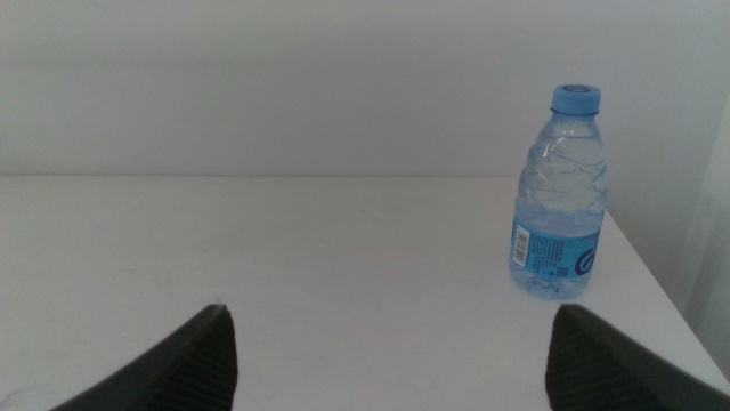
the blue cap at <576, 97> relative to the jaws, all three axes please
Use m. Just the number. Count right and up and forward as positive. (+0.136, +0.017, +0.255)
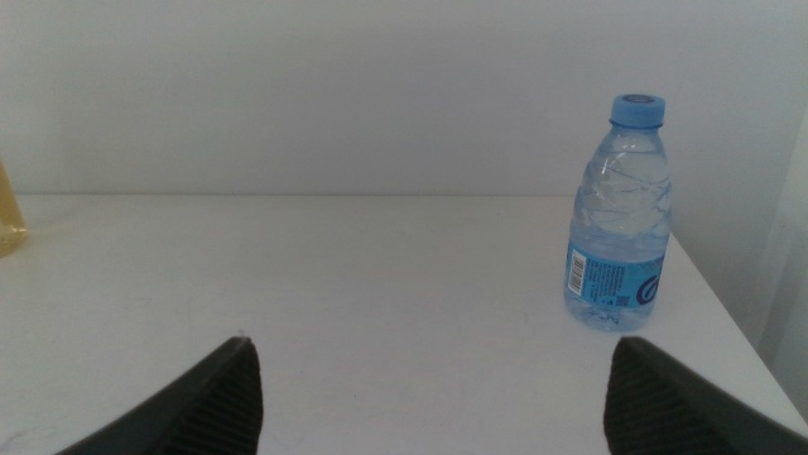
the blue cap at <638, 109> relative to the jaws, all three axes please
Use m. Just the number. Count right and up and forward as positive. (+0.136, +0.016, +0.254)
